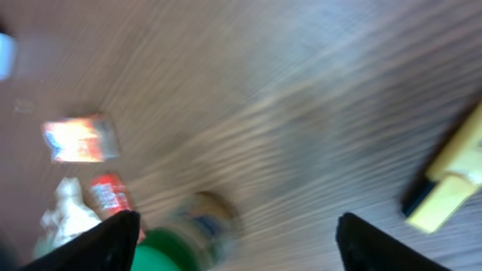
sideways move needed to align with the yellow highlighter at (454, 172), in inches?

right by 4.9 inches

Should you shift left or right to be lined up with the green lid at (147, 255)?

left

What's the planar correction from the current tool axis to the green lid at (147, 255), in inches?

left by 2.6 inches; down by 3.3 inches

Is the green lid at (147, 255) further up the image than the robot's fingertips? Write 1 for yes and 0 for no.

0

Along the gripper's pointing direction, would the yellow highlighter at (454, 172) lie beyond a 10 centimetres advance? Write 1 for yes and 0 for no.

0

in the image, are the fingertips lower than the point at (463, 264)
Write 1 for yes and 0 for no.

0

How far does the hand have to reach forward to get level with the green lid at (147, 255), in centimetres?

5.4 centimetres

